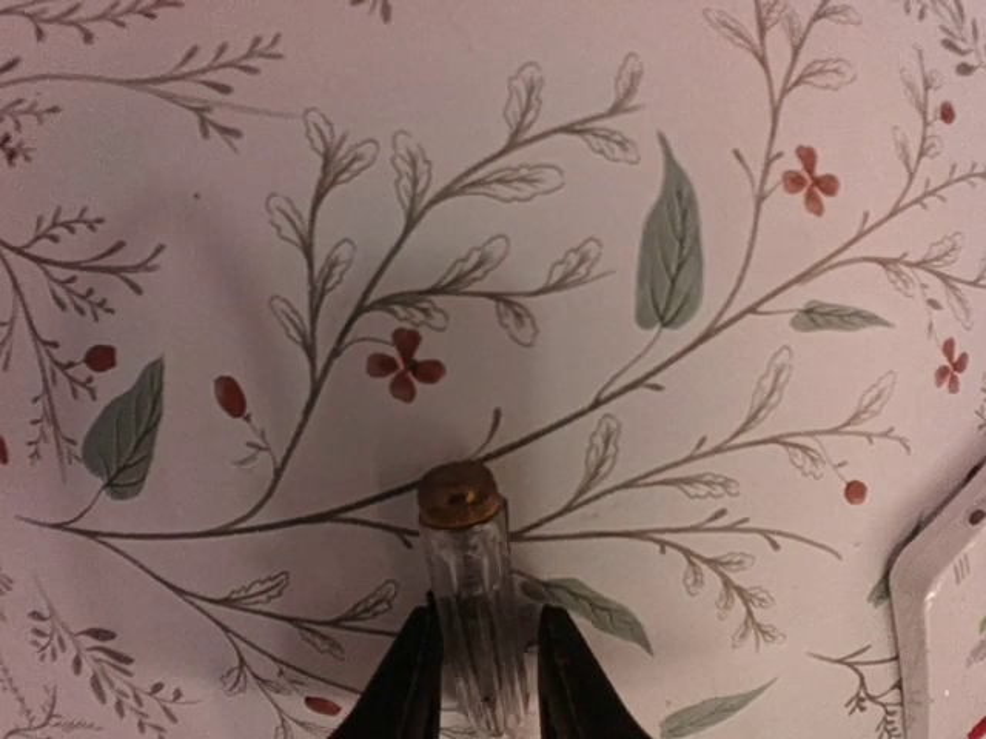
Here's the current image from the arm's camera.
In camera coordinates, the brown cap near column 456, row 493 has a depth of 88 mm.
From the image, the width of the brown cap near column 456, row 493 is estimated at 14 mm.
